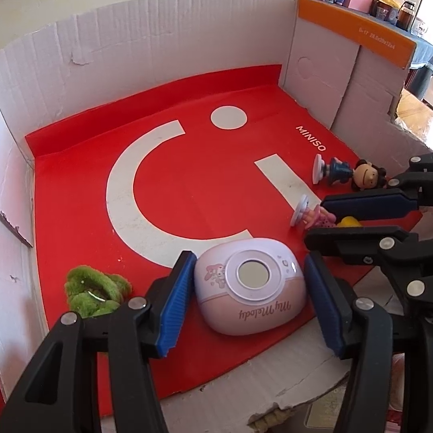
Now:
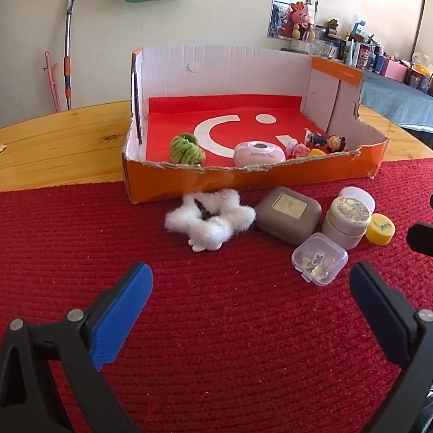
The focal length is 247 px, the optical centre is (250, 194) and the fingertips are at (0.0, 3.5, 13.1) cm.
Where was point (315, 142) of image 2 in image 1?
[332, 179]
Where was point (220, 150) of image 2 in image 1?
[160, 247]
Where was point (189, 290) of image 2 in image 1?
out of view
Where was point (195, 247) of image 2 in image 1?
out of view
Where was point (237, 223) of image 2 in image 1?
out of view
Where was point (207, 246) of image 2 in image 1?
out of view
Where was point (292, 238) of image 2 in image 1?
out of view
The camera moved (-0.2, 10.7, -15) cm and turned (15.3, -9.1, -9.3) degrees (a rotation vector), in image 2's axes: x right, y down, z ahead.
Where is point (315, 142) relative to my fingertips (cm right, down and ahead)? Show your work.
Same point in image 1: (332, 179)
Lens distortion: small
Without the rotation = (332, 179) rotated by (-15.3, 9.1, 9.3) degrees = (377, 265)
Parallax in y = 265 - 142 = 123 px
Pixels from centre = 265 - 194 = 71 px
Depth = (focal length × move down - pixels from centre × move ahead) / parallax = (247 × 10.7 - 71 × (-15)) / 123 = (2642.9 - (-1065)) / 123 = 3707.9 / 123 = 30.1 cm
Right of the camera ≈ 8.3 cm
Down from the camera ≈ -6.5 cm
Offset = (right, down, depth) - fingertips = (8.3, -6.5, 30.1) - (0.0, 3.5, 13.1) = (8.3, -10.0, 17.0) cm
Between the fingers? no
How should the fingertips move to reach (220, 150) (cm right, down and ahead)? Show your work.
Same point in image 1: (160, 247)
Lens distortion: small
Without the rotation = (160, 247) rotated by (-15.3, 9.1, 9.3) degrees = (183, 304)
Parallax in y = 304 - 150 = 154 px
Pixels from centre = 304 - 194 = 110 px
Depth = (focal length × move down - pixels from centre × move ahead) / parallax = (247 × 10.7 - 110 × (-15)) / 154 = (2642.9 - (-1650)) / 154 = 4292.9 / 154 = 27.9 cm
Right of the camera = (x - centre x) × depth / focal length = (220 - 250) × 27.9 / 247 = -3.4 cm
Down from the camera = (y - centre y) × depth / focal length = (150 - 194) × 27.9 / 247 = -5.0 cm
Offset = (right, down, depth) - fingertips = (-3.4, -5.0, 27.9) - (0.0, 3.5, 13.1) = (-3.4, -8.5, 14.8) cm
Between the fingers? no
